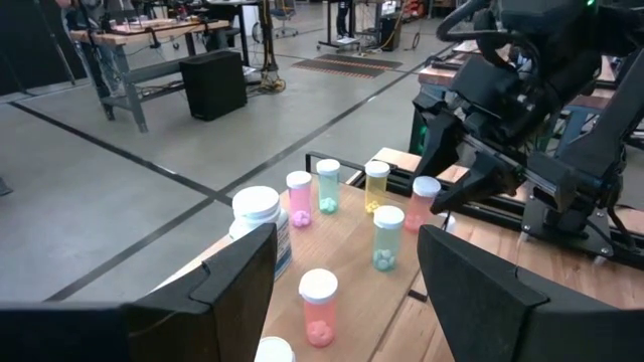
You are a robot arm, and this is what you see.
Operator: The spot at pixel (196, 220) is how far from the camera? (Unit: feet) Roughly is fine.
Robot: Roughly 6 ft.
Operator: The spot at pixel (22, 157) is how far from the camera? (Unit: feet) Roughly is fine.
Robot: Roughly 9 ft.
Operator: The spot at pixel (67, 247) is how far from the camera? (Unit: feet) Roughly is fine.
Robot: Roughly 6 ft.
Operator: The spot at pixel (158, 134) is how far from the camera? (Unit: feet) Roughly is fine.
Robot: Roughly 10 ft.
